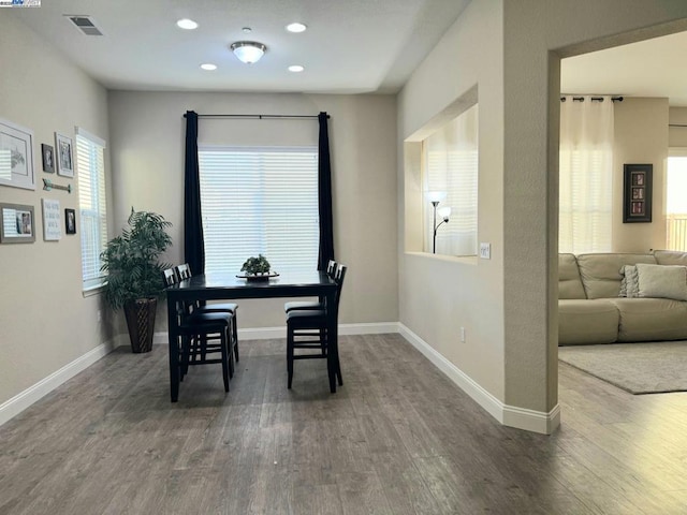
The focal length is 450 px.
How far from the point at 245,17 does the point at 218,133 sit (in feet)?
6.84

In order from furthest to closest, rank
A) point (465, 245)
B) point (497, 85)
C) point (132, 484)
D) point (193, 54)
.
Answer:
point (465, 245), point (193, 54), point (497, 85), point (132, 484)

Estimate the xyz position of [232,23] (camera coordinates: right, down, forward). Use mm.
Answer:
(-868, -1832, 3482)

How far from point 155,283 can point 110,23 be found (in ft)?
8.33

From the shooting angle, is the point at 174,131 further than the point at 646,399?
Yes

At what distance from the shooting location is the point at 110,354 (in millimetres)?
4793

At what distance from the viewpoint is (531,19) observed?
2633 mm

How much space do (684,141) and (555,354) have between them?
532 cm

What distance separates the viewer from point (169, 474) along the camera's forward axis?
2322 millimetres

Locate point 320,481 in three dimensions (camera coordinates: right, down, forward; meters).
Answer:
(-0.12, 1.12, 2.24)

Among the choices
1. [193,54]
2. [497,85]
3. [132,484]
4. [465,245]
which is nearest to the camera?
[132,484]

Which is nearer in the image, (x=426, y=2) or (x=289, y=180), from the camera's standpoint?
(x=426, y=2)

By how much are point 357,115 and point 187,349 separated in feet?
11.1

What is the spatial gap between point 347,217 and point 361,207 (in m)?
0.21

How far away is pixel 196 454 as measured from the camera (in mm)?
2539

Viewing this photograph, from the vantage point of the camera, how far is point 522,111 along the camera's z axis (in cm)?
270

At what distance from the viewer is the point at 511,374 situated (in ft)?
9.24

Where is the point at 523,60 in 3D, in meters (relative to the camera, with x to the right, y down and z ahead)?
(1.08, -1.18, 2.68)

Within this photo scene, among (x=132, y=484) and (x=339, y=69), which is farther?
(x=339, y=69)

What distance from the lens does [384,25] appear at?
3578mm

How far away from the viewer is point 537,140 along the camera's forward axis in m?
2.64

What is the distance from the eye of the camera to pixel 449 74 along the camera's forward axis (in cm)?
370

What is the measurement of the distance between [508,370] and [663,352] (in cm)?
263
